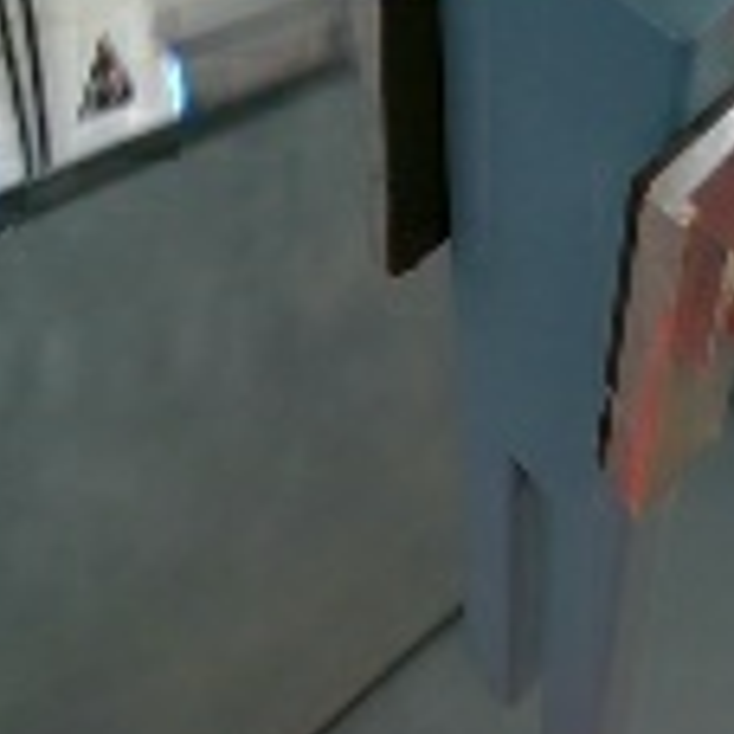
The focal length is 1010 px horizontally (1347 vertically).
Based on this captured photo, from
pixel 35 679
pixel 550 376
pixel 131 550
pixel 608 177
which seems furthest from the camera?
pixel 131 550

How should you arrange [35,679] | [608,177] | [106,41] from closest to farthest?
[608,177] → [35,679] → [106,41]

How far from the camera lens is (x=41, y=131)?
0.625 meters

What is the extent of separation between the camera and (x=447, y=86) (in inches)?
5.70

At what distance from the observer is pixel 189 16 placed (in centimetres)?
104.7

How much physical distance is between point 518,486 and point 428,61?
0.072m

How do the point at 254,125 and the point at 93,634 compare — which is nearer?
the point at 93,634

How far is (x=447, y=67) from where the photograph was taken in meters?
0.142

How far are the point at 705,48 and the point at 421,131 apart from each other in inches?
1.91

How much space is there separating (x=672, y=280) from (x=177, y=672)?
36.4 centimetres

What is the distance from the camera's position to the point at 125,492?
0.440 m

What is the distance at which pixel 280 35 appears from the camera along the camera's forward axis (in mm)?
1036

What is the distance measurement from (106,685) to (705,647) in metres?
0.301

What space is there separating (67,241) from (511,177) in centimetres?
33.3

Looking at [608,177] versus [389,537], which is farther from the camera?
[389,537]

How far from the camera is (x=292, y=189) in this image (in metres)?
0.501

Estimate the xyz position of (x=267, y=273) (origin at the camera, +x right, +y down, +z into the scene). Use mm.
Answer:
(-45, -32, 488)

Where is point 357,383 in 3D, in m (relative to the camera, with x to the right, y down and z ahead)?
(-0.004, 0.007, 0.504)

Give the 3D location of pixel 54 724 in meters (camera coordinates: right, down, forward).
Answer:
(-0.126, 0.109, 0.412)

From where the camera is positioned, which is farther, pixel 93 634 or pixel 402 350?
pixel 402 350

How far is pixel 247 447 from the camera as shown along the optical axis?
47.0cm

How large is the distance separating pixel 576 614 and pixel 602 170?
0.078m

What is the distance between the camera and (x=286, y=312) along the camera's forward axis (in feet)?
1.607
